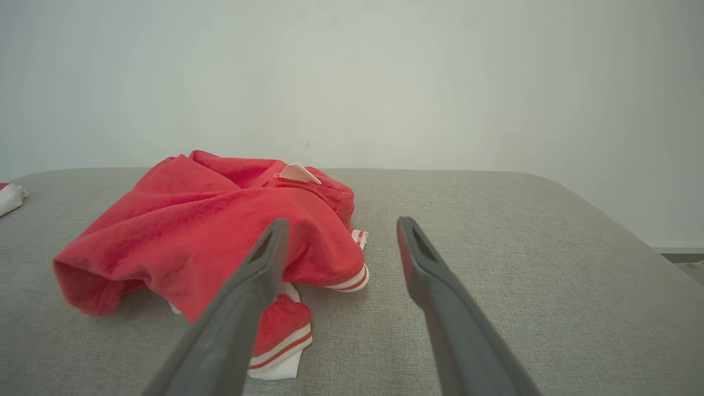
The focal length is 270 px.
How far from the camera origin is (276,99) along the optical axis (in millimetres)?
614

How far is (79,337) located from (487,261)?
354mm

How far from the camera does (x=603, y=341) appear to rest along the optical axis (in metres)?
0.200

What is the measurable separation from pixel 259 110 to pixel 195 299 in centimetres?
57.5

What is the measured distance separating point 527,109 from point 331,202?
58.9 centimetres

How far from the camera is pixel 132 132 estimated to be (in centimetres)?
66.2

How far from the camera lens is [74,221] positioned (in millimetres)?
311

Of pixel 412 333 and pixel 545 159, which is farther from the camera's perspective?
pixel 545 159

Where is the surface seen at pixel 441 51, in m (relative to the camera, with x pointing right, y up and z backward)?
(0.184, 0.343, -0.555)

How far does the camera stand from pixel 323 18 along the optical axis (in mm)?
535

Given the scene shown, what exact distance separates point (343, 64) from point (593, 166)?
2.141 feet

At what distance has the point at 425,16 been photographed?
52.6 centimetres

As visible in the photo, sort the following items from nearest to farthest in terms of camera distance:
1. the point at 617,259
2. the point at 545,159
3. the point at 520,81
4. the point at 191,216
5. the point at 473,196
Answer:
the point at 191,216
the point at 617,259
the point at 473,196
the point at 520,81
the point at 545,159

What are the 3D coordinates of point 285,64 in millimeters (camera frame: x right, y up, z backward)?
(-143, 331, -578)

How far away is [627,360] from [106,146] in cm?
101.7

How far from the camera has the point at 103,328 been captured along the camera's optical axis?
20.3cm

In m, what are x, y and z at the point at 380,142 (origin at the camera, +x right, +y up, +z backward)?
(0.068, 0.183, -0.652)

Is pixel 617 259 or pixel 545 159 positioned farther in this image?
pixel 545 159

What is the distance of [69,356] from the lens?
7.29 inches

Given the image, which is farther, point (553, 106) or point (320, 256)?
point (553, 106)

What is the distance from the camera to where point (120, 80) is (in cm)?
60.3

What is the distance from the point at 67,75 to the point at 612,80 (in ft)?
4.039

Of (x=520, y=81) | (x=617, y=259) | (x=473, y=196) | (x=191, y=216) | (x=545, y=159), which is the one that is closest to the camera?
(x=191, y=216)
